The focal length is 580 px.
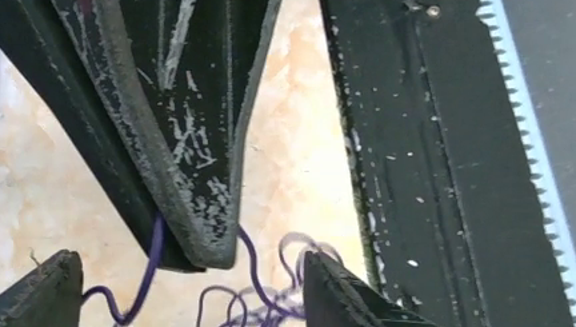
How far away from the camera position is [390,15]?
0.479 meters

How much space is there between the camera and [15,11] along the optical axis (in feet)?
0.305

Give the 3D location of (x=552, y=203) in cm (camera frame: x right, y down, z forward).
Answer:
(17.8, 2.8, 42.7)

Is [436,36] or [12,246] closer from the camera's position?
[12,246]

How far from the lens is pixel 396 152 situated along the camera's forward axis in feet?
1.448

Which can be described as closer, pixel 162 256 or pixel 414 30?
pixel 162 256

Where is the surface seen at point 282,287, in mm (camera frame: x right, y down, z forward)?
(-6, 88, 410)

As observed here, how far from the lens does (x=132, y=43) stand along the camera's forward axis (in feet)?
0.315

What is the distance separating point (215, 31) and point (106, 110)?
0.031m

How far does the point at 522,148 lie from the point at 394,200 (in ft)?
0.317

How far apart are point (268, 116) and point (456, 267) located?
17.3 cm

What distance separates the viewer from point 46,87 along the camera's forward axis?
3.91 inches

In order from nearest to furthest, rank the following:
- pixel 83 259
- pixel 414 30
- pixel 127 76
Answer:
pixel 127 76
pixel 83 259
pixel 414 30

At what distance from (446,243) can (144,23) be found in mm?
354

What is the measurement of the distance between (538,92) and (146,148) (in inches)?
16.30

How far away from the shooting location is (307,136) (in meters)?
0.448

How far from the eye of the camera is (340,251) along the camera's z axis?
0.419m

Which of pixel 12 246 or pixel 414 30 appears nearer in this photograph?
pixel 12 246

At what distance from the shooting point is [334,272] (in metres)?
0.127

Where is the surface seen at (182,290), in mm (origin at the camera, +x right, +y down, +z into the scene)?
(-77, 92, 407)

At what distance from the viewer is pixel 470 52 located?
466 mm

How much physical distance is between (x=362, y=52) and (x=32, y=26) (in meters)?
0.393

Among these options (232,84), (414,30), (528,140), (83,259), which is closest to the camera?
(232,84)
